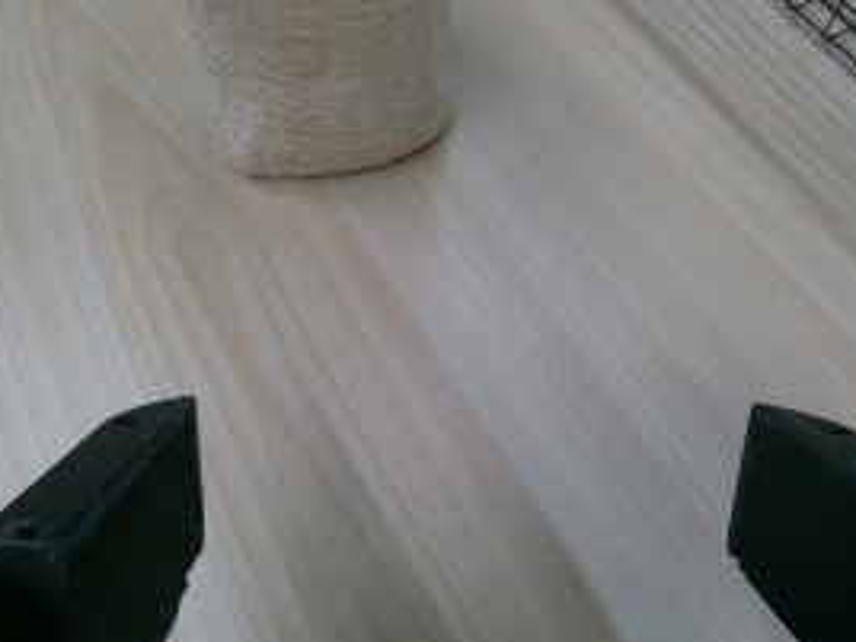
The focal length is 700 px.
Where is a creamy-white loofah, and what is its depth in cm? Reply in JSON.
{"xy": [327, 87], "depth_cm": 14.3}
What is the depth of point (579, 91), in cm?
18.2
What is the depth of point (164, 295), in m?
0.162
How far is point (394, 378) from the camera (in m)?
0.152
